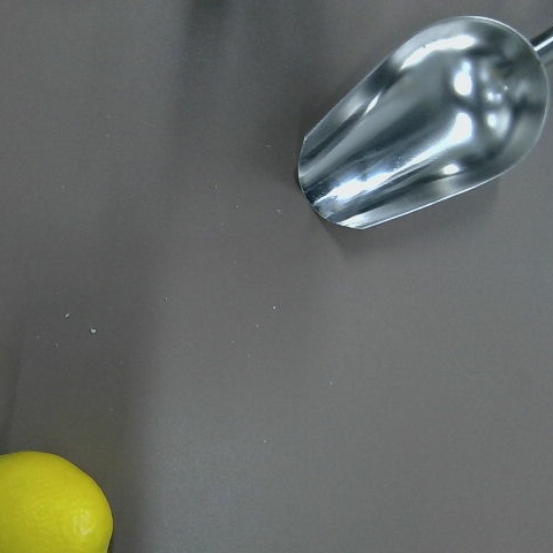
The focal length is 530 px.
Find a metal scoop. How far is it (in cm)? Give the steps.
Position in the image: (447, 114)
Edge pixels: (409, 40), (480, 183)
Size in pixels = √((480 − 409)² + (183 − 40)²) = 160 px
True size ≈ 9.7 cm
Distance from the camera = focal length × true size ÷ size in pixels = 530 × 9.7 ÷ 160 = 32.1 cm
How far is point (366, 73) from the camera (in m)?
0.354
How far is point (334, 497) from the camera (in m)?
0.349
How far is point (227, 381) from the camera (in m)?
0.348
